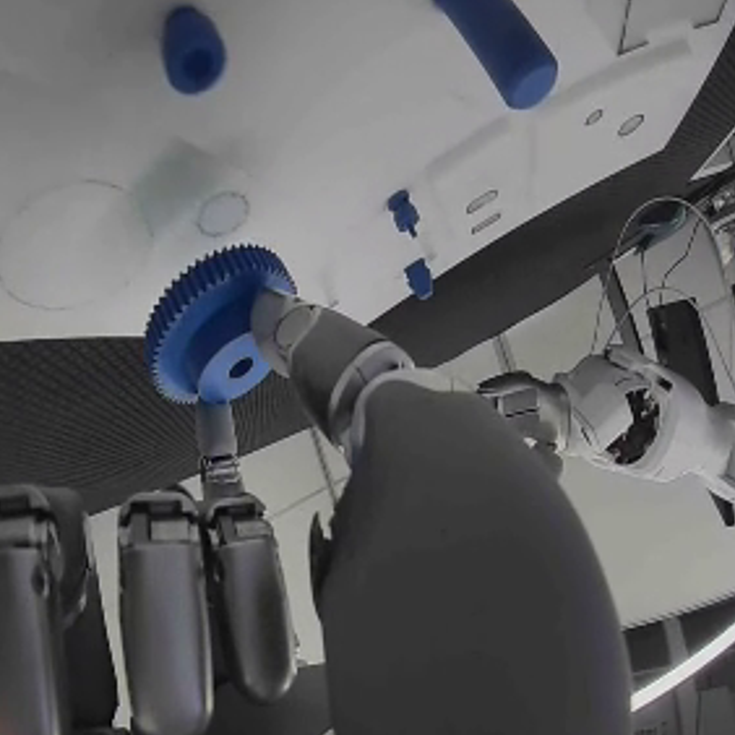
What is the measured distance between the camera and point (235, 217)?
0.151 metres

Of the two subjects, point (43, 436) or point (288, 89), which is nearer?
point (288, 89)

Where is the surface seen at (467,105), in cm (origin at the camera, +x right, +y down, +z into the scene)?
(5.0, -10.2, 15.7)

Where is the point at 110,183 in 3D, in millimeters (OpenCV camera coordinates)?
(-84, -56, 97)

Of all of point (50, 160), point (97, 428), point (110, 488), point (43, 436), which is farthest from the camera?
point (110, 488)

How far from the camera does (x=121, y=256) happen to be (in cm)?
12.5

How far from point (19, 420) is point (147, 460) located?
0.294 meters

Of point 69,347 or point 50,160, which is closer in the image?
point 50,160

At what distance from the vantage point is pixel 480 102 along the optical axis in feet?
0.517

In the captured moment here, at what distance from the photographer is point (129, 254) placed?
0.128 m

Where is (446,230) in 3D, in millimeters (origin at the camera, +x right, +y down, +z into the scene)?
(62, -85, 268)

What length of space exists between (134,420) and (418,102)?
0.318 meters

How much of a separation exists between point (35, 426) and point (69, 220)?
0.590 ft

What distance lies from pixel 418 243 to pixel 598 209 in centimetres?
29.6

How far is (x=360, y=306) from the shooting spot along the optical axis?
338mm

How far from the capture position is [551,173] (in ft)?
0.793

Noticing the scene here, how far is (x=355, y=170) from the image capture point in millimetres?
167

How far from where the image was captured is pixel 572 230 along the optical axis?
440 mm

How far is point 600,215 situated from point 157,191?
520 mm

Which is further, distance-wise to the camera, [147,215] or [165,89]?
[147,215]

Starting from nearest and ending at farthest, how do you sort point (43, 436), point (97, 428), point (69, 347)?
point (69, 347)
point (43, 436)
point (97, 428)

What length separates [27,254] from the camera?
90 mm

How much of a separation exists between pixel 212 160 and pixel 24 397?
17.2 centimetres
